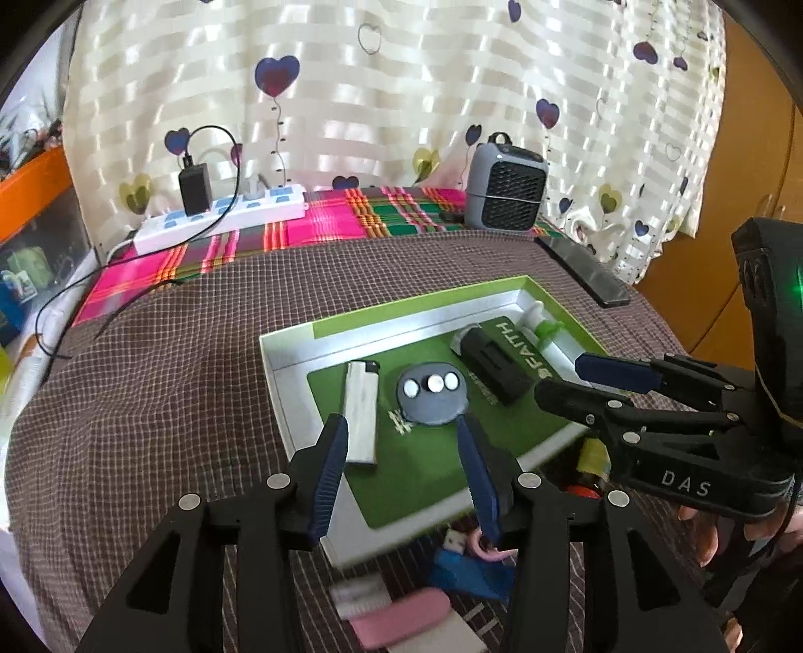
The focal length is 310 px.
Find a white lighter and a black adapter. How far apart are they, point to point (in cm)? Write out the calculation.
White lighter: pixel (364, 372), depth ~ 20.4 cm
Black adapter: pixel (193, 180), depth ~ 29.3 cm
Difference across the image ~ 33.4 cm
Depth difference = 29.3 - 20.4 = 8.9 cm
Distance = sqrt(difference across the image**2 + depth difference**2) = sqrt(33.4**2 + 8.9**2) = 34.6 cm
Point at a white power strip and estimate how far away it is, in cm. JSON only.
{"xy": [168, 230], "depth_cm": 30.3}
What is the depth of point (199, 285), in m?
0.24
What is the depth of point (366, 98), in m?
0.35
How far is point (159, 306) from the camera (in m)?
0.21
